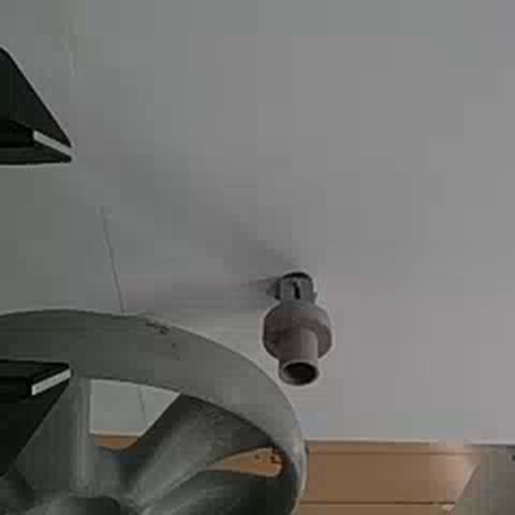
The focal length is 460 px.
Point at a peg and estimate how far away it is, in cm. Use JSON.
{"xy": [297, 331], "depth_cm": 43.6}
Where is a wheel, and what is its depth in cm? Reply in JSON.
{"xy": [219, 372], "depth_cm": 24.6}
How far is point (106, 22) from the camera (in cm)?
37.4
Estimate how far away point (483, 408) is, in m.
0.64
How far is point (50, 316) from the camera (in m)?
0.23
